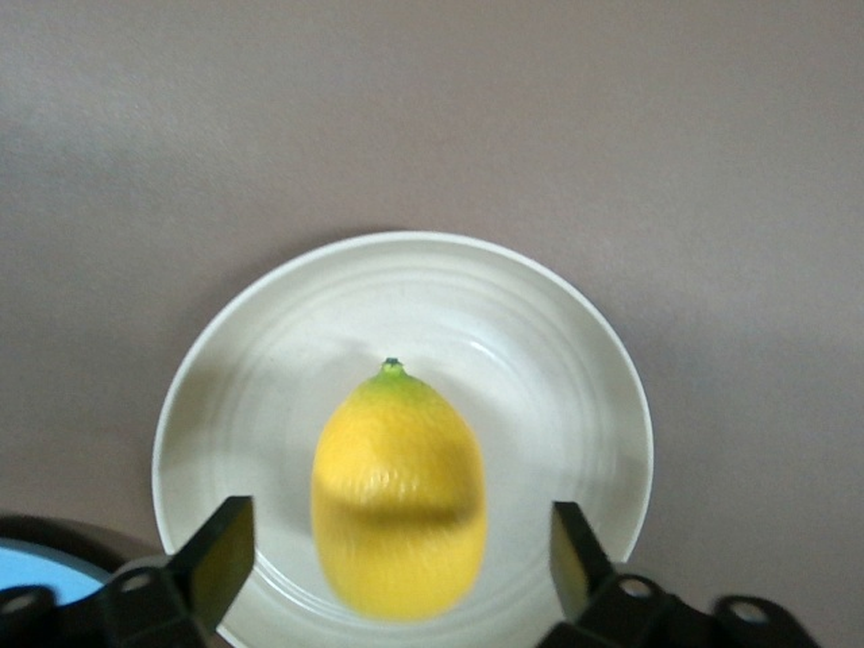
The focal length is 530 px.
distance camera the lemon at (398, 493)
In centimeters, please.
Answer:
Approximately 16.1 cm
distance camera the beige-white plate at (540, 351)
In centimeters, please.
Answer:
Approximately 21.4 cm
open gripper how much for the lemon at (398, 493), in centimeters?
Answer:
Approximately 5.8 cm
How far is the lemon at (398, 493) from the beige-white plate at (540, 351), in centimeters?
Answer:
Approximately 8.7 cm
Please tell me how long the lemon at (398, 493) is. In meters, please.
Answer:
Approximately 0.087 m
